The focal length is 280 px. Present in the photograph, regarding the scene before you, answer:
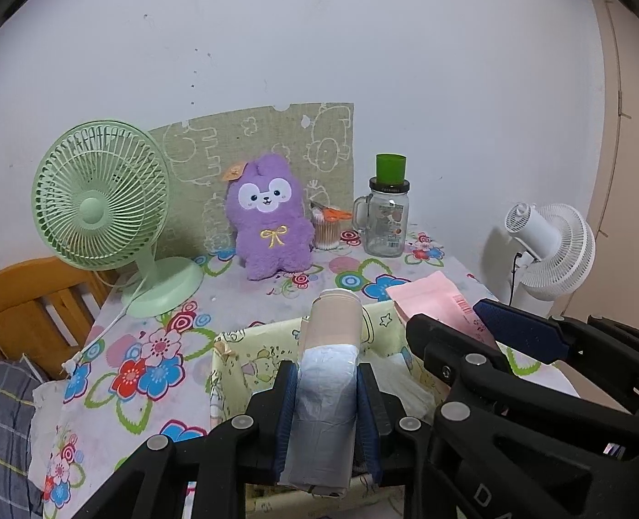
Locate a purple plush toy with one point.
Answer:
(271, 219)

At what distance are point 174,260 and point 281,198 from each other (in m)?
0.25

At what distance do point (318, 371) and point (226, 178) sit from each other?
1.466 ft

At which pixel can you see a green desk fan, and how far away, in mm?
(100, 215), 271 mm

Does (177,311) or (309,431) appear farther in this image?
(177,311)

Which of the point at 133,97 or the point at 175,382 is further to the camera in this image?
the point at 133,97

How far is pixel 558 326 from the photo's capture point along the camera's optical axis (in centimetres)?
8.4

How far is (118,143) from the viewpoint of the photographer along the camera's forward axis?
25.6 cm

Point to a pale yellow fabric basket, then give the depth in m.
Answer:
(246, 366), 0.249 m

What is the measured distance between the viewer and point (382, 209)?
482 mm

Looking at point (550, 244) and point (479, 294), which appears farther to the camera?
point (550, 244)

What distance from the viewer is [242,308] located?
1.364 feet

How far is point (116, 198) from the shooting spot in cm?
27.6

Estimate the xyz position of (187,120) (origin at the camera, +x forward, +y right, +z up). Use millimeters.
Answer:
(441, -244, 268)

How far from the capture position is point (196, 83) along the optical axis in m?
0.41

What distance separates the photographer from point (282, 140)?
50.8 cm

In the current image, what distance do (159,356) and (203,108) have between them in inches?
16.96

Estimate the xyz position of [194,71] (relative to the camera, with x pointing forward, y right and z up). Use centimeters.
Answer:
(39.6, -22.7, 35.5)

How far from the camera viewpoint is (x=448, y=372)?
0.09m

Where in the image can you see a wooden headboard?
(22,306)

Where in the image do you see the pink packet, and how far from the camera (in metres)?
[438, 302], 0.133 metres

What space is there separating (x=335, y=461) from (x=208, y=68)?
22.62 inches
